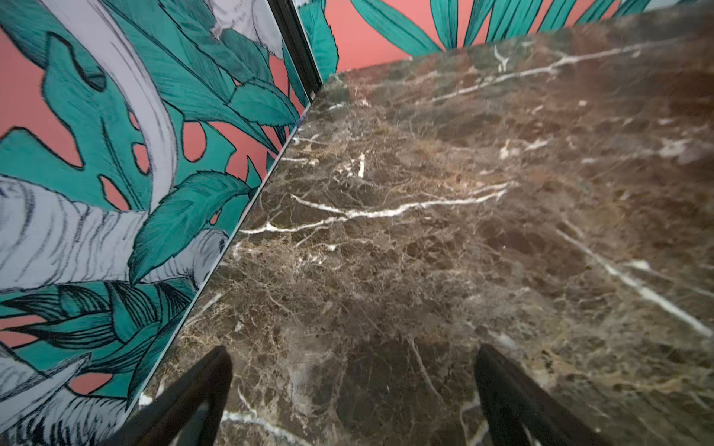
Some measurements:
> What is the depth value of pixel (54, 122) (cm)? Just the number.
20.0
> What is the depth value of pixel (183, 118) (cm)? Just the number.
29.4
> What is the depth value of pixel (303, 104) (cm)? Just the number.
52.6
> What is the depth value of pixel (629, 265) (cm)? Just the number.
16.2
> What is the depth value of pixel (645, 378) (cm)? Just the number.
13.1
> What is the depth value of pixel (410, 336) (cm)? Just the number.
17.6
